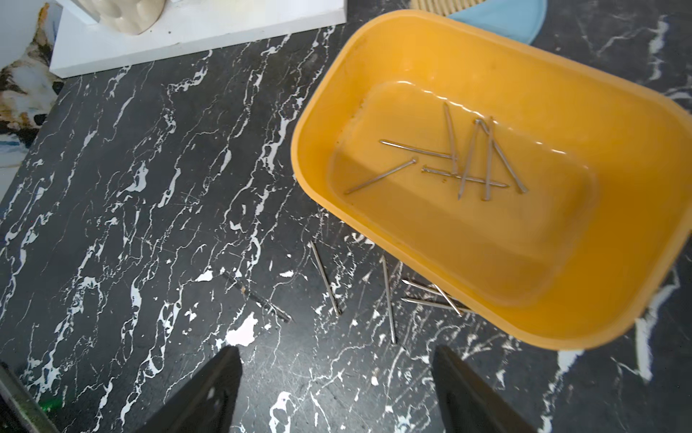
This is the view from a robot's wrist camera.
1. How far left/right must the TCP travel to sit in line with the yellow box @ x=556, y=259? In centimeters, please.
Right: 17.8 centimetres.
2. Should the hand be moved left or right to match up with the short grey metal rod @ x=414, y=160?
Right.
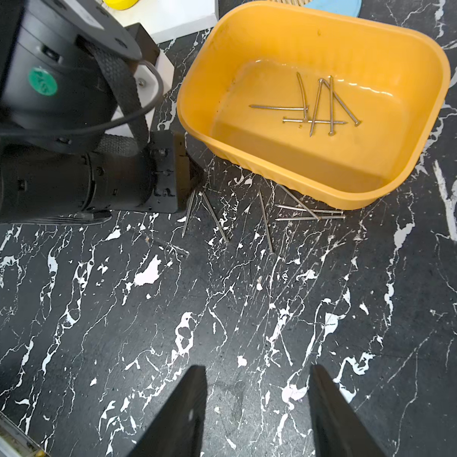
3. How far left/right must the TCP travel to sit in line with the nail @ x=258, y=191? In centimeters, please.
Left: 0.1 centimetres.
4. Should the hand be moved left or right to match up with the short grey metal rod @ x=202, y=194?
Left.
